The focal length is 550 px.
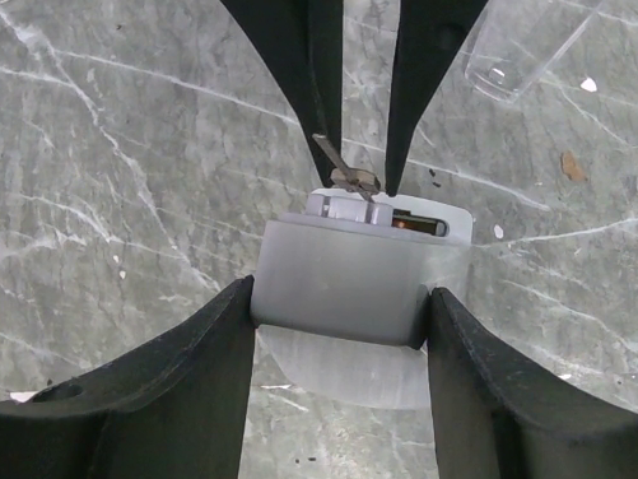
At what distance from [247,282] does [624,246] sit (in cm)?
25.2

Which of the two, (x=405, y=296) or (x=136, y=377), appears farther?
(x=405, y=296)

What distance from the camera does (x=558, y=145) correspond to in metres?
0.315

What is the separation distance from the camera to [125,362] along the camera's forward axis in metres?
0.095

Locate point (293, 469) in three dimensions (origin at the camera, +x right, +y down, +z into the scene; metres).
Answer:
(-0.014, 0.130, 0.314)

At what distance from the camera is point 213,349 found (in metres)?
0.102

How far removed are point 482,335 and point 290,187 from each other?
0.241 metres

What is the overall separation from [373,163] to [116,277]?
17.0cm

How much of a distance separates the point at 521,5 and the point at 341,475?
0.987 ft

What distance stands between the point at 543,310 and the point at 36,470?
29.6 cm

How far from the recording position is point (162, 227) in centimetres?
34.5

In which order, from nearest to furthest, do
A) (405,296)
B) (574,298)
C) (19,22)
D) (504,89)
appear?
1. (405,296)
2. (574,298)
3. (504,89)
4. (19,22)

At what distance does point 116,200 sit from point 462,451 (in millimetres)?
308

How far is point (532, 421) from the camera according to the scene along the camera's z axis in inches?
2.44

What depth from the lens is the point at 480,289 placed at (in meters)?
0.311

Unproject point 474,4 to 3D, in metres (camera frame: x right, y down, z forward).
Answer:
(0.033, -0.050, 0.113)

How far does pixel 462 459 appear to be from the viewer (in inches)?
3.47

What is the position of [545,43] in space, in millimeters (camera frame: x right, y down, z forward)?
(139, -120, 324)

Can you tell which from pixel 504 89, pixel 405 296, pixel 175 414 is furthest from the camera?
pixel 504 89

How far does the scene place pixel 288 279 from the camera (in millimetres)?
128

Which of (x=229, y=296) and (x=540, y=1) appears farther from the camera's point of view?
(x=540, y=1)

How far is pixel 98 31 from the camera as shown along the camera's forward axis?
1.214 ft

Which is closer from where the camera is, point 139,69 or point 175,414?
point 175,414
